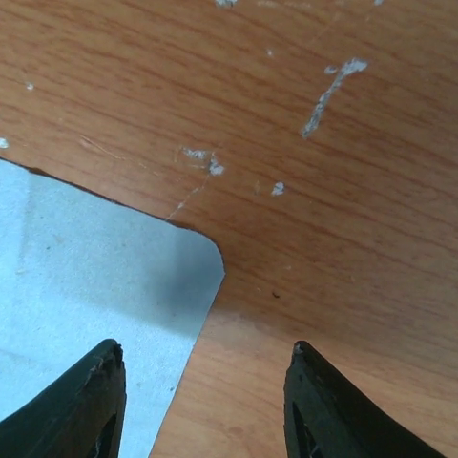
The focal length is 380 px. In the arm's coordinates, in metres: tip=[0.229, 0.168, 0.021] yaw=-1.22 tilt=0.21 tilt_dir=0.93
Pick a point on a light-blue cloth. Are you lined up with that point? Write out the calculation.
Light-blue cloth: pixel (23, 269)
Going straight down, the gripper lands at: (211, 323)
Gap right in the image ≈ -0.056 m
Gap up in the image ≈ 0.015 m
Image right, in the arm's axes = (cos(yaw), sin(yaw)) = (cos(-1.22), sin(-1.22)) = (0.344, -0.939)
Image up, in the arm's axes = (-sin(yaw), cos(yaw)) = (0.939, 0.344)
Move = gap right · image right + gap up · image up = -0.056 · (0.344, -0.939) + 0.015 · (0.939, 0.344) = (-0.005, 0.058) m
Goal = tip + move = (0.229, 0.168) + (-0.005, 0.058) = (0.224, 0.226) m
Distance to move = √((-0.005)² + 0.058²) = 0.058 m
Lined up (within 0.02 m)? 0.058 ≥ 0.02, so no
